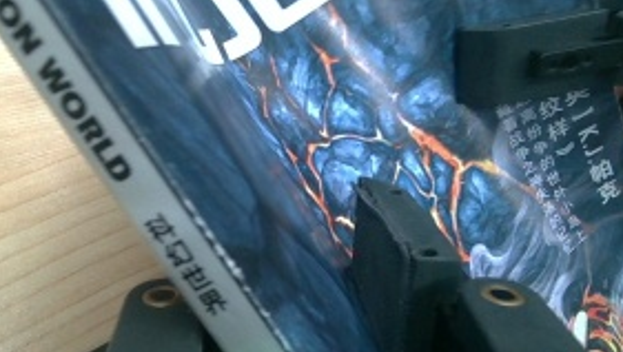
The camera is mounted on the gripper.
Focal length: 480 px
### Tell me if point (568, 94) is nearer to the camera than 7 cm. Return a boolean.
False

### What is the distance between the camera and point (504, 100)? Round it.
About 15 cm.

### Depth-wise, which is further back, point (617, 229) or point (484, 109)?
Point (617, 229).

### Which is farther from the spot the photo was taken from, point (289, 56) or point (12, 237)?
Point (12, 237).

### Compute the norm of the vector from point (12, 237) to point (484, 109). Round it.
About 16 cm.

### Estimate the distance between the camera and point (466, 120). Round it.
About 16 cm.

